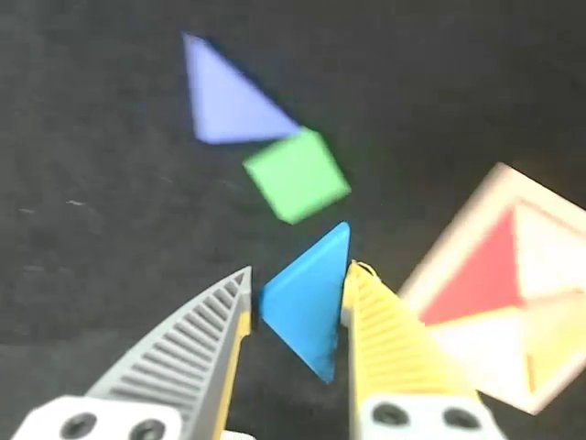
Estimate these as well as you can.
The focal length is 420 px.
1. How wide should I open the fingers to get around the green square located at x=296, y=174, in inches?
1.6 in
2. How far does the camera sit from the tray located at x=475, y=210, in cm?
21.7 cm
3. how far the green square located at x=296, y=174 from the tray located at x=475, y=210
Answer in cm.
9.5 cm
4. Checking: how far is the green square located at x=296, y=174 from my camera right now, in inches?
8.2 in
